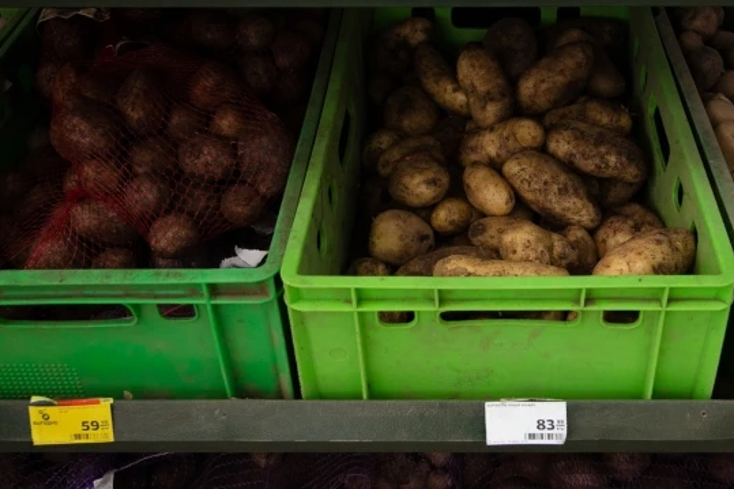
Input: What would you say the width of the potato with dirt at (550, 190) is? Report lengths in millimetres. Answer in JSON.
Output: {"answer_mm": 53}
Input: What is the real-world size of the brown dirty potato at (492, 267) at its longest? Report lengths in millimetres. Answer in JSON.
Output: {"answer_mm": 118}
Input: Who's farther from the camera here, the green plastic crate at (505, 343) or the potato with dirt at (550, 190)? Answer in JSON.
Output: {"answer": "potato with dirt"}
Input: I'm curious how long the potato with dirt at (550, 190) is. Report lengths in millimetres. Answer in JSON.
Output: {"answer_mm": 110}
